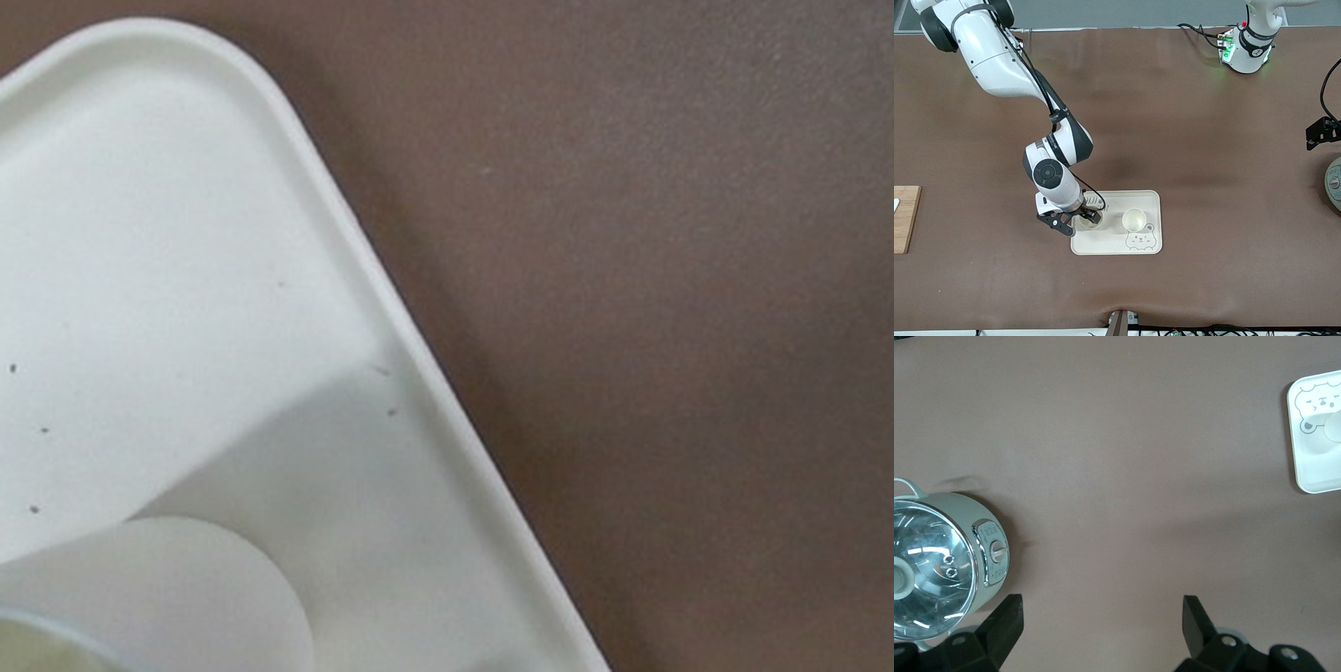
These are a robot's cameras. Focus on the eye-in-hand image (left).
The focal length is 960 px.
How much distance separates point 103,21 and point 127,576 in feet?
0.37

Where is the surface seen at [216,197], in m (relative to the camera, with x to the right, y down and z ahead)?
(-0.046, -0.027, 0.188)

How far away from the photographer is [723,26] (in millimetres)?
186

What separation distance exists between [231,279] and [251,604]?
6.3cm

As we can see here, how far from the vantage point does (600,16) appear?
0.19 metres

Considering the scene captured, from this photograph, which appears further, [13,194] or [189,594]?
[13,194]

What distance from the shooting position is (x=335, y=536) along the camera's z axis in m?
0.19

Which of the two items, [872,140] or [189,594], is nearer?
[189,594]

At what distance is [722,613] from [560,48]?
0.376ft

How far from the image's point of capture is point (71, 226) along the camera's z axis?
190mm

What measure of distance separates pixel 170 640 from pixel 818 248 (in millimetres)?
136

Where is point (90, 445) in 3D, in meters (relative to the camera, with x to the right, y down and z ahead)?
(-0.074, 0.023, 0.193)

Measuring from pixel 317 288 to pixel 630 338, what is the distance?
62 mm

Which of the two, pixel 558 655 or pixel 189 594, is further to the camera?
pixel 558 655

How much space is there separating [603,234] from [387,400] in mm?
53

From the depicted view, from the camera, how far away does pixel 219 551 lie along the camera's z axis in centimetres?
17.9

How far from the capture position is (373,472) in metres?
0.19

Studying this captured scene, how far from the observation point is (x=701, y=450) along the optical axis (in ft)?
0.62

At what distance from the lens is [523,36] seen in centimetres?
18.7

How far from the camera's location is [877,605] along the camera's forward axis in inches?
7.50

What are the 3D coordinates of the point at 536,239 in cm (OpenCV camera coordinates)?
(1.7, -1.9, 18.9)
